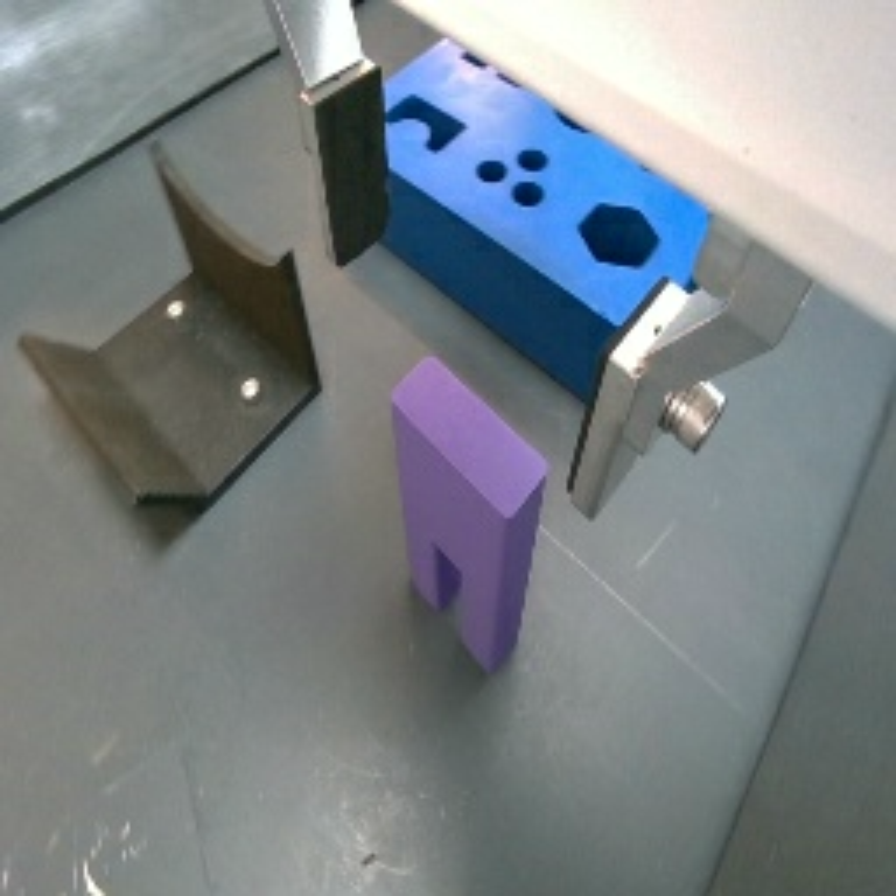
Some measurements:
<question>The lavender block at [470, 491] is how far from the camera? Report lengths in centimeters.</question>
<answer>16.7 cm</answer>
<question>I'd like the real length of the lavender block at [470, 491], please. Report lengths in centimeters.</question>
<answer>10.0 cm</answer>
